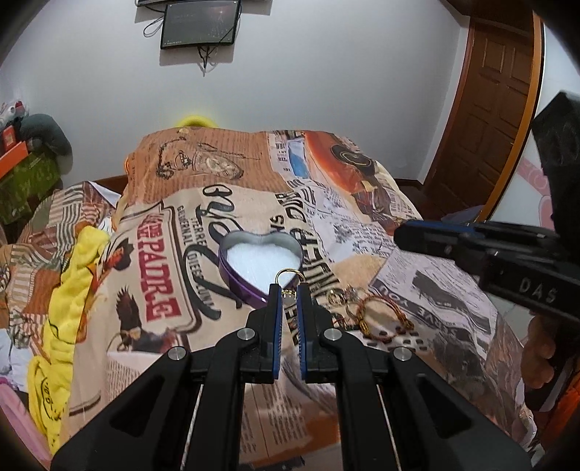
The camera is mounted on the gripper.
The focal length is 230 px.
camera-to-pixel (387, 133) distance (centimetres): 160
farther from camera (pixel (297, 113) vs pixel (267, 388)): pixel (297, 113)
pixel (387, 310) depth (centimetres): 23
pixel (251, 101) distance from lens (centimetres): 116
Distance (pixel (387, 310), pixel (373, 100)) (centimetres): 164
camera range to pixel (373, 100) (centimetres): 136
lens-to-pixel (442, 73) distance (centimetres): 126
